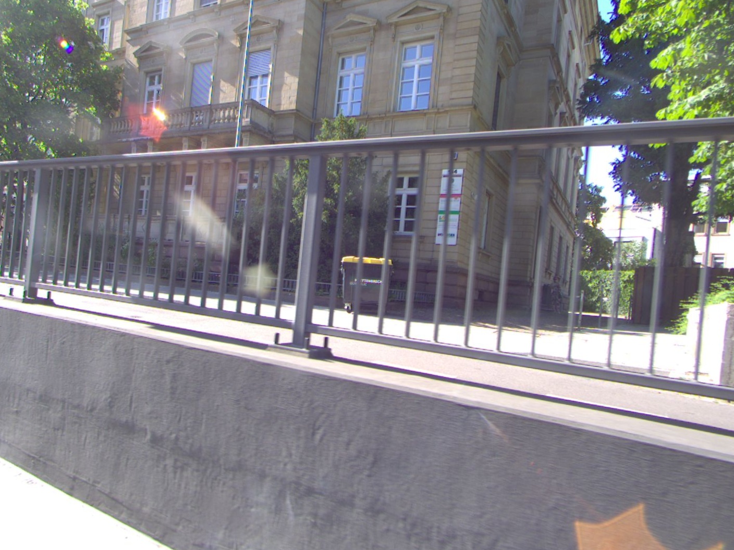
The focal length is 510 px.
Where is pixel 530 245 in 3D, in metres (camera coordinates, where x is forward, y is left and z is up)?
(21.10, -6.41, 1.10)

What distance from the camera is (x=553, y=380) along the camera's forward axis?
20.6ft

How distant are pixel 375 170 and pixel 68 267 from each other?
229 cm

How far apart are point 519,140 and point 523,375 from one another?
194 inches

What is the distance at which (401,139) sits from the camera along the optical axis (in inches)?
89.5

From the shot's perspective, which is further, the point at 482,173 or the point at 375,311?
the point at 375,311

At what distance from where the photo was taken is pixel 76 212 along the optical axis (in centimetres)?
345

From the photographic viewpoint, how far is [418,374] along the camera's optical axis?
5.84 m

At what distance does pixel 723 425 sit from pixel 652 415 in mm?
586

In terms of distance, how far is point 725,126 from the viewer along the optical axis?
1823 millimetres

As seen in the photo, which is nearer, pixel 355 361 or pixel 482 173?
pixel 482 173

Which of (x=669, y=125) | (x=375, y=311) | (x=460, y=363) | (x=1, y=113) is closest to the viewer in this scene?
(x=669, y=125)

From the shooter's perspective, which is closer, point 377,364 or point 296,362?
point 296,362

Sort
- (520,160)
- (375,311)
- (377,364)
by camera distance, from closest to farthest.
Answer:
1. (520,160)
2. (377,364)
3. (375,311)

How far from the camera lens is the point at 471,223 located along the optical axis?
17.4 metres

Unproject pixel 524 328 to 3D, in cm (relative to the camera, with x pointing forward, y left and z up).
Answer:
(1299, -381, -127)

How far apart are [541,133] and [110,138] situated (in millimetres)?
22115

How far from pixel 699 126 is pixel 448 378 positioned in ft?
14.0

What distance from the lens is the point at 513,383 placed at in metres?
5.95

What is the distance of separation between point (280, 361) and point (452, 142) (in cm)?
407

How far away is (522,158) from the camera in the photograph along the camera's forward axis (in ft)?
7.07

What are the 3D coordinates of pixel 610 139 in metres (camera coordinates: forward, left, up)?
(1.99, -0.88, 0.48)

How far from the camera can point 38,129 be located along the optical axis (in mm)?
17921
